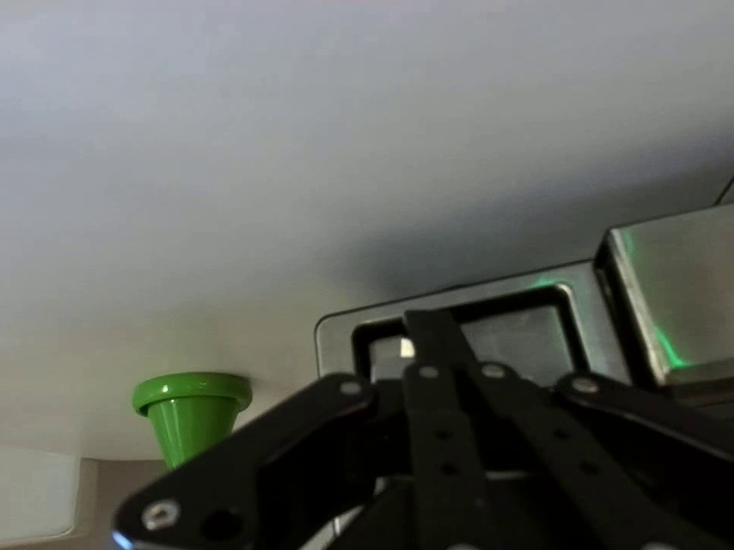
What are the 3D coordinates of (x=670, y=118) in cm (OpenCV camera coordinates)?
(8.0, -4.2, 15.4)

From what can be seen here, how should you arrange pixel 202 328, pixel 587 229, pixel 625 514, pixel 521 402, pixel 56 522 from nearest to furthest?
pixel 625 514 < pixel 521 402 < pixel 587 229 < pixel 202 328 < pixel 56 522

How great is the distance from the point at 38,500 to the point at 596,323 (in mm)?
534

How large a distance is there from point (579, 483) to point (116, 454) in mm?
535

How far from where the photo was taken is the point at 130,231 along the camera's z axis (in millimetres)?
170

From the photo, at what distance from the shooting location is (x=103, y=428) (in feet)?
1.365

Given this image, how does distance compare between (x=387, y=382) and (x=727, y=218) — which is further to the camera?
(x=727, y=218)

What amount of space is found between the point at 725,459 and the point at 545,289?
0.256ft

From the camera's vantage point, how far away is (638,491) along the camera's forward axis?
8.3 cm

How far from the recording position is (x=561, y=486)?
0.286 feet

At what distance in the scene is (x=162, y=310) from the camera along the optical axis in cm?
22.8

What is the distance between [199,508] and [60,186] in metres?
0.101

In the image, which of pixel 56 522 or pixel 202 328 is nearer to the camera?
pixel 202 328

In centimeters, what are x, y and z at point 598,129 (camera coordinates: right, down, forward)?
(6.1, -3.9, 15.4)

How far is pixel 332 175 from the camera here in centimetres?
15.6

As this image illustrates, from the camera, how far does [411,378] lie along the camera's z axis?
12.6 cm

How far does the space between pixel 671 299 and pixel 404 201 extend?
0.077m

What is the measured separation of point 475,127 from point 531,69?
0.068 feet

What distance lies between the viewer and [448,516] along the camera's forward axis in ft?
0.251

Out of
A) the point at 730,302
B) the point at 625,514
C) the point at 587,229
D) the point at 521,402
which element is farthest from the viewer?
the point at 587,229

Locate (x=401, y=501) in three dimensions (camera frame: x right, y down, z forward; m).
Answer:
(0.005, 0.036, 0.090)

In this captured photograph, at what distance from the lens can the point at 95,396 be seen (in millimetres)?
335

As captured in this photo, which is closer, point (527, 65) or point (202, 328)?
point (527, 65)
